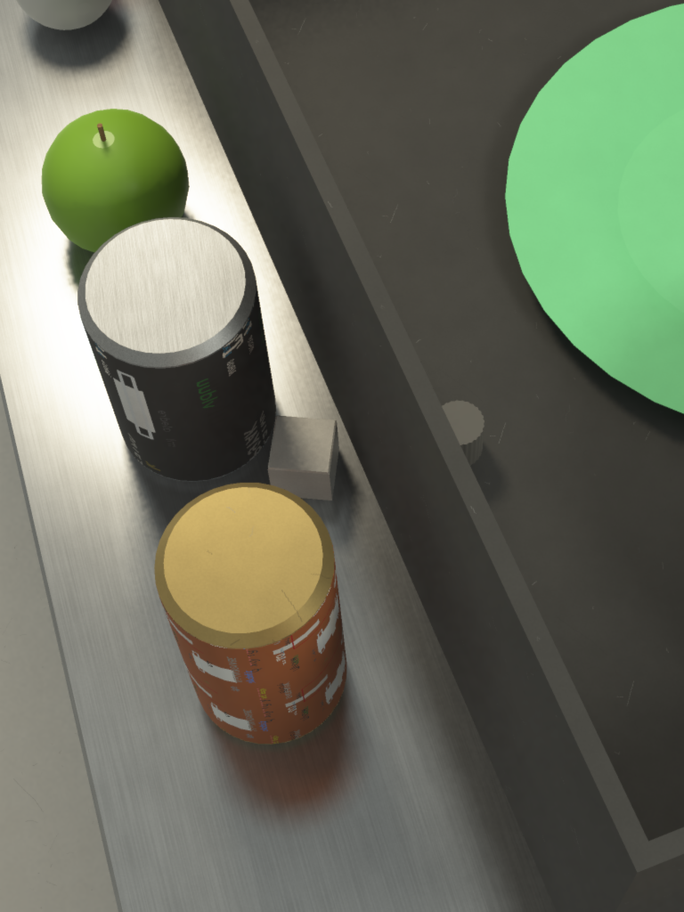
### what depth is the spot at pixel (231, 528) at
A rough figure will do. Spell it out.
fifty-six centimetres

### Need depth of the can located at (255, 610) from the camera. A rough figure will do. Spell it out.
fifty-five centimetres

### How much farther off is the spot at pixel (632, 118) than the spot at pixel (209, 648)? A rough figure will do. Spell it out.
twenty-three centimetres

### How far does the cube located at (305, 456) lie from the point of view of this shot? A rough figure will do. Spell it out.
sixty-eight centimetres

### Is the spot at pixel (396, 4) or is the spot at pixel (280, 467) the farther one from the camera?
the spot at pixel (396, 4)

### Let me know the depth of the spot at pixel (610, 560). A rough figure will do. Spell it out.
sixty-eight centimetres

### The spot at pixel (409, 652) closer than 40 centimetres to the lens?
no

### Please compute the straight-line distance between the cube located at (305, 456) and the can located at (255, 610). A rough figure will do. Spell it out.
fifteen centimetres

